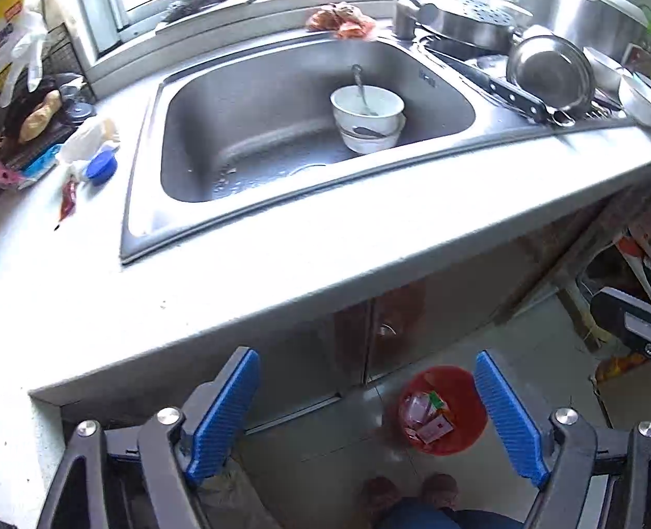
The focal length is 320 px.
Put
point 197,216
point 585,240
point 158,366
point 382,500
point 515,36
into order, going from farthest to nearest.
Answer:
1. point 382,500
2. point 585,240
3. point 515,36
4. point 197,216
5. point 158,366

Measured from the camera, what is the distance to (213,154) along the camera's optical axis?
561 millimetres

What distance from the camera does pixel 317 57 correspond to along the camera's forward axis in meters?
0.489

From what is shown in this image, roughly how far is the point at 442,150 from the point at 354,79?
380 millimetres

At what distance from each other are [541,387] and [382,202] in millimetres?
951

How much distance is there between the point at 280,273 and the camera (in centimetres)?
21.9

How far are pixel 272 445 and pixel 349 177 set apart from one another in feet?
2.710

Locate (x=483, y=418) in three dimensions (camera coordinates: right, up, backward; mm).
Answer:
(353, -360, -597)

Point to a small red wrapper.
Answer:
(68, 197)

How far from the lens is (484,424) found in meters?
0.581

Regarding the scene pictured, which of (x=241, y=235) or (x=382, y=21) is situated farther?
(x=382, y=21)

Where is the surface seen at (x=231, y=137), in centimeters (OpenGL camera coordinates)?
(-18.9, 24.5, -56.4)

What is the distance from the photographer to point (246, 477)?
27.65 inches

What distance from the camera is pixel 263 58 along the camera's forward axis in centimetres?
46.3

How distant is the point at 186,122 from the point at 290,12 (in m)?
0.300

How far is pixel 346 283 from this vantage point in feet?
0.708

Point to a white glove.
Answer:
(22,54)

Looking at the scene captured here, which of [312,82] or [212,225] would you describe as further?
[312,82]

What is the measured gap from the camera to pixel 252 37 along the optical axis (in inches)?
19.57
